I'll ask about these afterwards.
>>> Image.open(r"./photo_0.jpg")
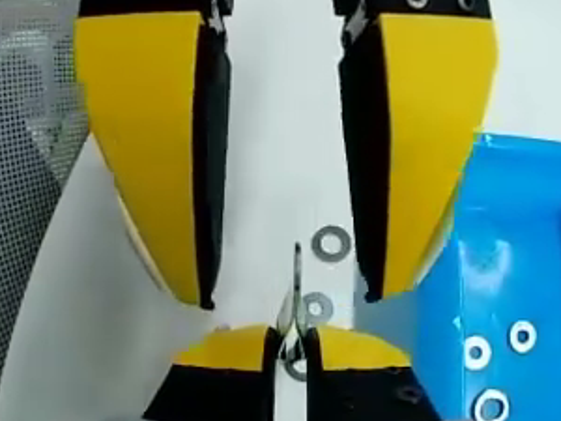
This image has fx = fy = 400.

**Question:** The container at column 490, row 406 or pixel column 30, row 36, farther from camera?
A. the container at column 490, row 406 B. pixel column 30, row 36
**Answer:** B

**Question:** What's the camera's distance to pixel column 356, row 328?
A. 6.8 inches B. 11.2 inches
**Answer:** A

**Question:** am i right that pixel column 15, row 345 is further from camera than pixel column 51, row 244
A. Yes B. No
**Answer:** B

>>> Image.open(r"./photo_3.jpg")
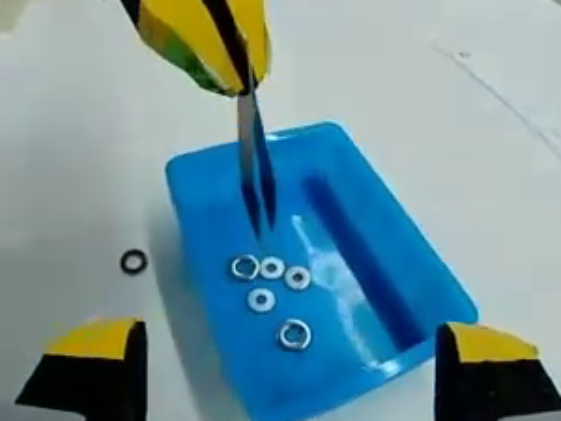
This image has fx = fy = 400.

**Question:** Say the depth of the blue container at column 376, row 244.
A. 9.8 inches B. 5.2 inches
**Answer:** A

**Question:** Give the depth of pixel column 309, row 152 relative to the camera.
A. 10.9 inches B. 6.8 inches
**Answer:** A

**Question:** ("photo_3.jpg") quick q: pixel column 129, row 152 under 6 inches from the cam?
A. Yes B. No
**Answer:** B

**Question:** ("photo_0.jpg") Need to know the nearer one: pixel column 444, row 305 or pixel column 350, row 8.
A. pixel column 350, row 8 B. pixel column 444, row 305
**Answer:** A

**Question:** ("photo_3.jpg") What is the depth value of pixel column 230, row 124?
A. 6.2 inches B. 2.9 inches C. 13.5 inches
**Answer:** C

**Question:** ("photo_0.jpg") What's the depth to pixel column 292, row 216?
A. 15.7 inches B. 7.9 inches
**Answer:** B

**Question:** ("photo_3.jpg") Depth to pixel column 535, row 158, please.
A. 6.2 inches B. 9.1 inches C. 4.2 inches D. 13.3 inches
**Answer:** D

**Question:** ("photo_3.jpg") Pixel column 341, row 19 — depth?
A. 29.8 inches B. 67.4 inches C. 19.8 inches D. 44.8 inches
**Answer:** C

